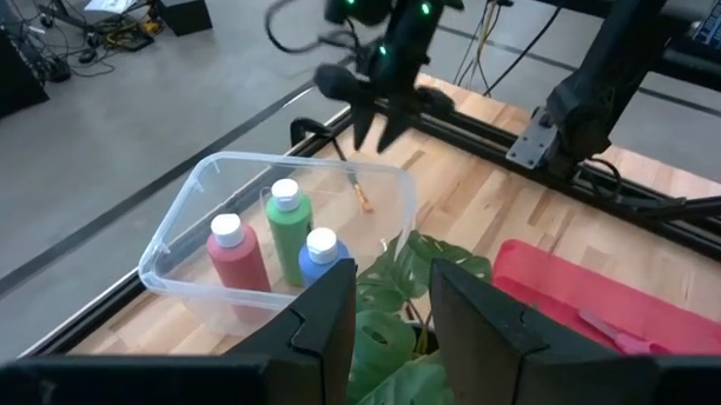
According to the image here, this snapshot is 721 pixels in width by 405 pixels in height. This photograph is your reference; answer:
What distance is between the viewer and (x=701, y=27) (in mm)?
782

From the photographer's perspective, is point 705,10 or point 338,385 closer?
point 338,385

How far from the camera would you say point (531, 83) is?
7.836 feet

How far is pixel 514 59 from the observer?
8.406 ft

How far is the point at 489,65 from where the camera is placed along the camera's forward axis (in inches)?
99.16

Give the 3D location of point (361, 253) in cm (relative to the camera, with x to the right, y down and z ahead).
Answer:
(0.1, 7.2, 54.0)

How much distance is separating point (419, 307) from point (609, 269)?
382 millimetres

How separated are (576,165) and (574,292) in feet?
0.765

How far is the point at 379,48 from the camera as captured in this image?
462mm

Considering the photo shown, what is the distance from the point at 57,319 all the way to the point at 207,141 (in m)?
1.055

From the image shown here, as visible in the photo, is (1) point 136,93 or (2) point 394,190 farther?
(1) point 136,93

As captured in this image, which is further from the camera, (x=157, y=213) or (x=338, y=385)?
(x=157, y=213)

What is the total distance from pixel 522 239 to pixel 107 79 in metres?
2.830

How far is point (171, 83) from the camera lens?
245.0cm

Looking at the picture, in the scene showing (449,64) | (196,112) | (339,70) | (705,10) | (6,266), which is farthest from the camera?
(449,64)

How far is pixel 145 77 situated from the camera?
8.176 ft

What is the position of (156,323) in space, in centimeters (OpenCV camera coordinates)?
(-25.5, 15.1, 47.0)

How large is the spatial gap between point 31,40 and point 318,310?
10.580 ft

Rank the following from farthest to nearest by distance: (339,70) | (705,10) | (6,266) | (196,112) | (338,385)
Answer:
1. (196,112)
2. (6,266)
3. (705,10)
4. (339,70)
5. (338,385)

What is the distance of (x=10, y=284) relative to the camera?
148.7 centimetres

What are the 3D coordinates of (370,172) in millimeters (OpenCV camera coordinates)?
(11, -34, 439)

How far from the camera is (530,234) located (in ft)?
1.847

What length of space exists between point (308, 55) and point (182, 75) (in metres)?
0.847
